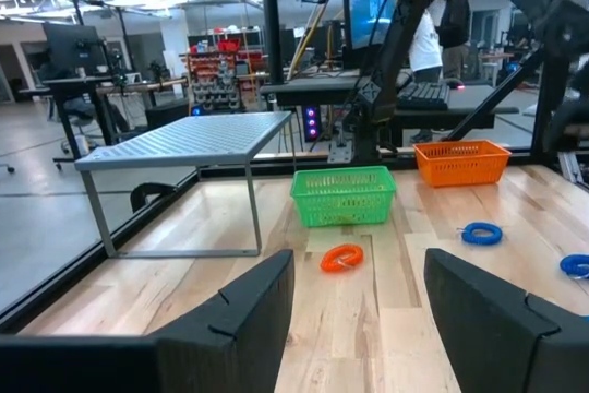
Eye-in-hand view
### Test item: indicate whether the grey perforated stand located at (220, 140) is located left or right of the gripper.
Left

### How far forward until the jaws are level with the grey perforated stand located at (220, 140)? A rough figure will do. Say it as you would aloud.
Thirty-eight centimetres

